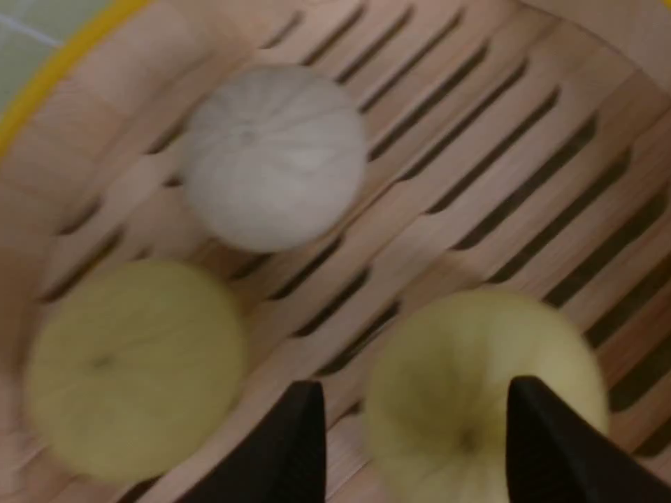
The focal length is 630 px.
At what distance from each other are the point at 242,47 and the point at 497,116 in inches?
3.92

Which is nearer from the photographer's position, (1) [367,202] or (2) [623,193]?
(2) [623,193]

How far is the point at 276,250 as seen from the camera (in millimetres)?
206

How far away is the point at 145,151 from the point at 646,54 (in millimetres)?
170

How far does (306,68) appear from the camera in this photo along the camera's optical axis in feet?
0.70

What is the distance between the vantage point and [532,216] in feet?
0.62

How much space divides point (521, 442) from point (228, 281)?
5.21 inches

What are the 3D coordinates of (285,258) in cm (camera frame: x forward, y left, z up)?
(21.1, 1.6, -0.2)

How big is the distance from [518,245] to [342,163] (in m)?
0.06

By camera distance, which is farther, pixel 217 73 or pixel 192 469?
pixel 217 73

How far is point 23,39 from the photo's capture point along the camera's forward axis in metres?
0.33

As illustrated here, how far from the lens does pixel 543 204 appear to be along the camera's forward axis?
19.0 cm

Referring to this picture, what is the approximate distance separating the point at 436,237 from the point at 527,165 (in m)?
0.04

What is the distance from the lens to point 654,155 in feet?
0.60

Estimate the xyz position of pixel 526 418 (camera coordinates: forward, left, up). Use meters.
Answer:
(0.098, -0.030, -0.027)

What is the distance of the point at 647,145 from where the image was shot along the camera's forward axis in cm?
18.4

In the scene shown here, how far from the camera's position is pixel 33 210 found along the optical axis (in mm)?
222

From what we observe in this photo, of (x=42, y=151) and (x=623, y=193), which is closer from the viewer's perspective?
(x=623, y=193)

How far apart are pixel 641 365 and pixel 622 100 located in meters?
0.08

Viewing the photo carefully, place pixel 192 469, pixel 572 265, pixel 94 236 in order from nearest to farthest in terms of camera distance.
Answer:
1. pixel 572 265
2. pixel 192 469
3. pixel 94 236

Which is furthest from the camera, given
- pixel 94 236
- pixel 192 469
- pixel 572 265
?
pixel 94 236

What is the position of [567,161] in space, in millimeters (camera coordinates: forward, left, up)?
(191, -72, 28)

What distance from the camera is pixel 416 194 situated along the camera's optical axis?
0.20 m
